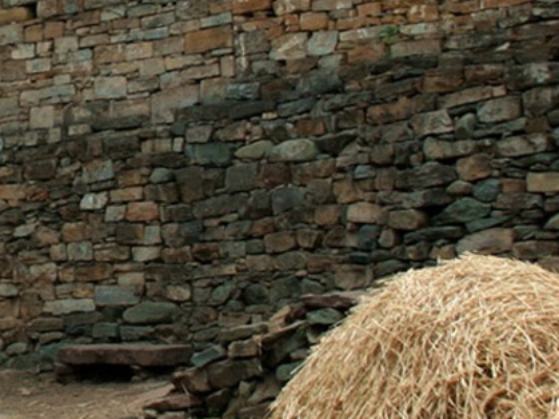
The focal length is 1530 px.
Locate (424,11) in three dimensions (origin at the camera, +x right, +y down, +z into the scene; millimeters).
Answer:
(1003, -1373, 10622)

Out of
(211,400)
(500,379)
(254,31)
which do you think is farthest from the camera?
(254,31)

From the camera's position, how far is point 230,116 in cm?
1168

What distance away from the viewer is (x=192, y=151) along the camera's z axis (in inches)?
469

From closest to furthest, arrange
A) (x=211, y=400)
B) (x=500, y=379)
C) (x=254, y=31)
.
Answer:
(x=500, y=379) → (x=211, y=400) → (x=254, y=31)

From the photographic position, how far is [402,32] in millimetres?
10721

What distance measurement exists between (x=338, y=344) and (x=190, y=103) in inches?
219

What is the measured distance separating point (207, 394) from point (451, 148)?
2.38 meters

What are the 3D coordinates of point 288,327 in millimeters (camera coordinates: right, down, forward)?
(49, 667, 8735)

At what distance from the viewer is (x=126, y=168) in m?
12.3

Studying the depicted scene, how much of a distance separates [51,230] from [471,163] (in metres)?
4.10

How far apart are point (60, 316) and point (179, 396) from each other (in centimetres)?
302

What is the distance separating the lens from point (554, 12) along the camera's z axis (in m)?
10.1

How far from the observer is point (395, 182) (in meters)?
10.7

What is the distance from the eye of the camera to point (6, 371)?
1278 centimetres

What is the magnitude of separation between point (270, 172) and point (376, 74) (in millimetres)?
1193

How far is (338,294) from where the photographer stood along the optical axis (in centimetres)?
873

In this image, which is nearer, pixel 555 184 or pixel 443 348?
pixel 443 348

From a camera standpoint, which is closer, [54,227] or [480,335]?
[480,335]

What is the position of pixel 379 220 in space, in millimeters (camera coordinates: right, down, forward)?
(696, 77, 10796)

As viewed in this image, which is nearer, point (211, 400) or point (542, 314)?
point (542, 314)

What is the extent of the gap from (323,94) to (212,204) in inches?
53.3

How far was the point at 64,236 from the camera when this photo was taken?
1278 cm
